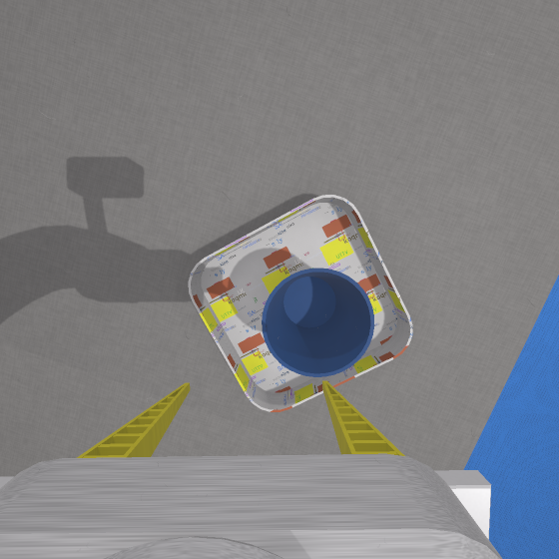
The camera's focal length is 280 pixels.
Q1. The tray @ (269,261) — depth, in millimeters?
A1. 298

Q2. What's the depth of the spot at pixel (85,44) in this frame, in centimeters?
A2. 27.8

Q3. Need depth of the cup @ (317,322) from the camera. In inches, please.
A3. 11.8

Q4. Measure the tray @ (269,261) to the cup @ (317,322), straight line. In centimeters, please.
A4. 8.4

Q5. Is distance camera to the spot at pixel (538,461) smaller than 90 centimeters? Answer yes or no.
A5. no

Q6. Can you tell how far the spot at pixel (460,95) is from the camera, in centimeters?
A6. 27.5

